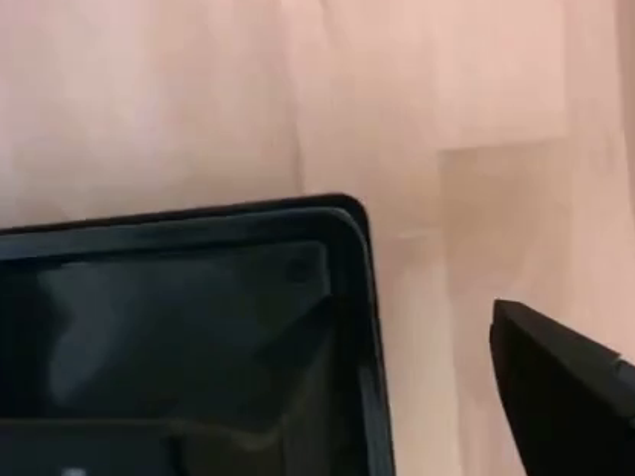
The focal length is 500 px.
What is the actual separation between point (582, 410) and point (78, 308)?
149mm

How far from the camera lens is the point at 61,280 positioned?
164 mm

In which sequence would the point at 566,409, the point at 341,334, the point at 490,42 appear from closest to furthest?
the point at 566,409 → the point at 341,334 → the point at 490,42

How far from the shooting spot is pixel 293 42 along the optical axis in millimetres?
159

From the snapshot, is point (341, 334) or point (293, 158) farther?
point (293, 158)

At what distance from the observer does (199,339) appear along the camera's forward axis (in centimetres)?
16.4

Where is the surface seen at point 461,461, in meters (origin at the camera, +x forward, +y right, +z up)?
(0.188, 0.056, -0.087)

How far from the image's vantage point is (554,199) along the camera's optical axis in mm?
168

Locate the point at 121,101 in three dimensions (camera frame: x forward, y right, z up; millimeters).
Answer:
(164, -61, 43)

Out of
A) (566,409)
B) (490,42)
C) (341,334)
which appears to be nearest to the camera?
(566,409)

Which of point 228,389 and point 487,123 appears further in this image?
point 487,123

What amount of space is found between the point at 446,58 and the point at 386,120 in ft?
0.093

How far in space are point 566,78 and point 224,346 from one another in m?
0.145

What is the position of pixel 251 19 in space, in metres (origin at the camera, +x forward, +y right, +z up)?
(0.158, -0.020, 0.069)

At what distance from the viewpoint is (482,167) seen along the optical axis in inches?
6.53

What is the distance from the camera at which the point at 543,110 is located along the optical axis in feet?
0.532

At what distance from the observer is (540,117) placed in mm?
162

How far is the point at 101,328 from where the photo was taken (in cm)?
16.5

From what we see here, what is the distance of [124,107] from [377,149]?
0.082 metres

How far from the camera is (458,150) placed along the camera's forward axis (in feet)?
0.541

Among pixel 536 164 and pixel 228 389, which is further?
pixel 536 164

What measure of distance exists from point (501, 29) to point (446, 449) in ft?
0.505
